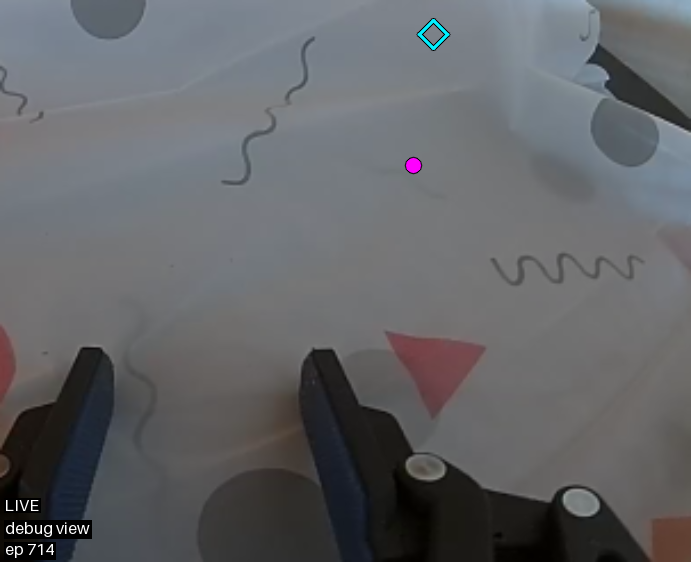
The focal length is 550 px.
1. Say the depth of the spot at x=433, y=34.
20.7 centimetres
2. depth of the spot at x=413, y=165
18.9 centimetres
